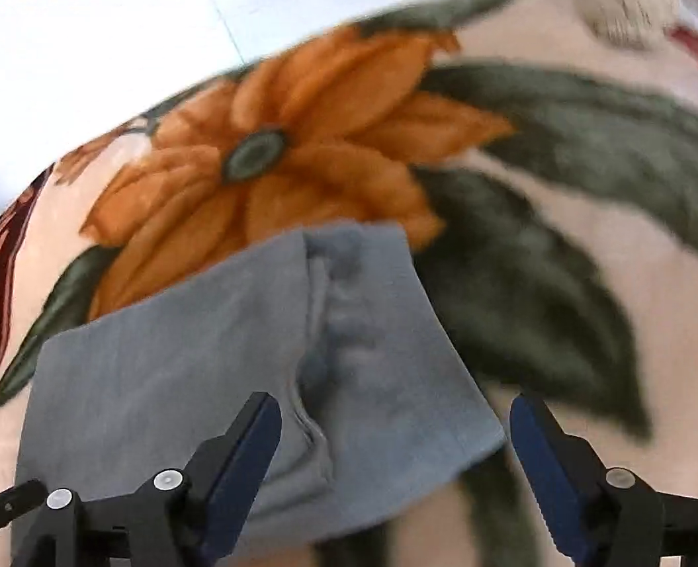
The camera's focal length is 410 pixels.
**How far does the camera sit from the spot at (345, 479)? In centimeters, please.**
about 15.1cm

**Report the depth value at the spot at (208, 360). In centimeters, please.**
about 21.9cm

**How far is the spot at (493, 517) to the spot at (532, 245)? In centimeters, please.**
about 14.4cm

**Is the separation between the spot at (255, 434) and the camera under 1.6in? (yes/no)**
no

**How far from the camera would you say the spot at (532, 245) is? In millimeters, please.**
about 210mm

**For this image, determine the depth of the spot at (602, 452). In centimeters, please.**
about 13.4cm

